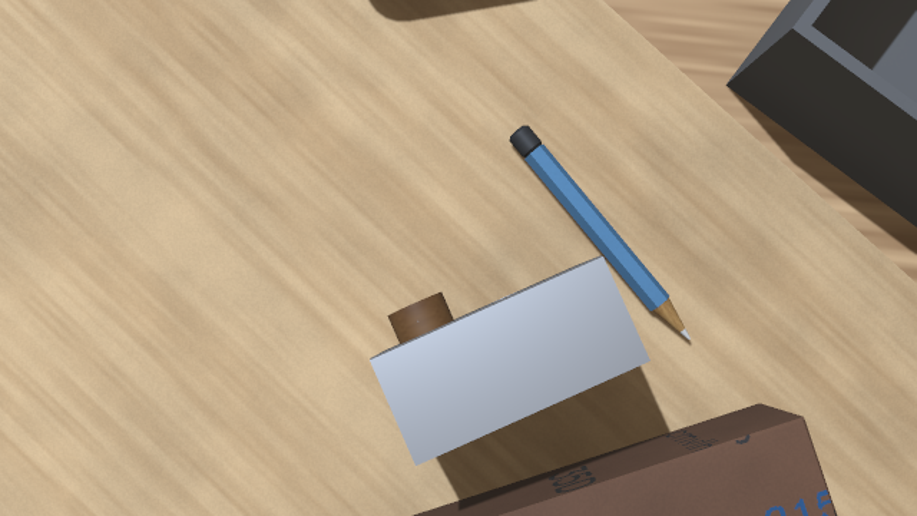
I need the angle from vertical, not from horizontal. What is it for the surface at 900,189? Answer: 0°
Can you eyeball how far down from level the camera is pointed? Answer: 87°
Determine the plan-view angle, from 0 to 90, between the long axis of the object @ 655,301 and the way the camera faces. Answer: 36°
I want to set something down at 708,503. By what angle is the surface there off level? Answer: 0°
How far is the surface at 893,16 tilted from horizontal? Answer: 0°
